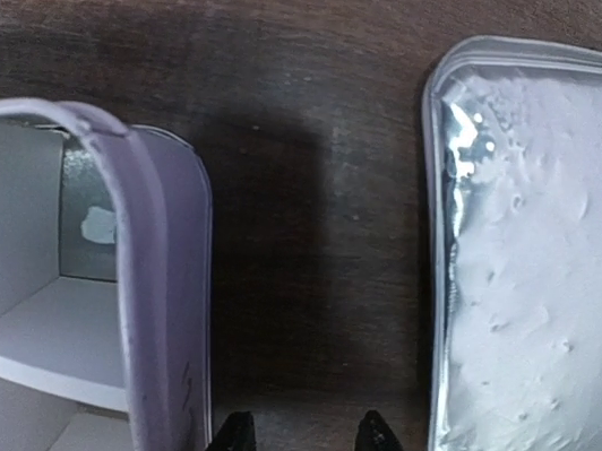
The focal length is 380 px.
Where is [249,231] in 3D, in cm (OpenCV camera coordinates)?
(-1.4, 0.2, 10.3)

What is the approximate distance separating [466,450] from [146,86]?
16.1 cm

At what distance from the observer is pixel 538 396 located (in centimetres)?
11.5

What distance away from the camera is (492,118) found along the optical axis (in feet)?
0.331

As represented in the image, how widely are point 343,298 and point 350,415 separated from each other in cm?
4.1

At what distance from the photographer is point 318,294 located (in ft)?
0.349

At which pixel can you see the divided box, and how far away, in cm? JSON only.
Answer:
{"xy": [163, 294], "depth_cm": 5.7}

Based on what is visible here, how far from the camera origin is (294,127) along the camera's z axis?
0.099m

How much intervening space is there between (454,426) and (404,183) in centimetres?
8.7

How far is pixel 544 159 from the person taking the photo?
0.103 m

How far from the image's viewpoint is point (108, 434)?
95 millimetres

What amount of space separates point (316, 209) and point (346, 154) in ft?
0.056

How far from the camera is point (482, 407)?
0.114m

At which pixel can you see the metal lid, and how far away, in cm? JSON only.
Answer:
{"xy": [541, 271], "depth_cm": 10.8}

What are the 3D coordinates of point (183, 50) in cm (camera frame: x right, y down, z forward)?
(-3.2, -4.8, 9.5)

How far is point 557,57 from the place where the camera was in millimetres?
100
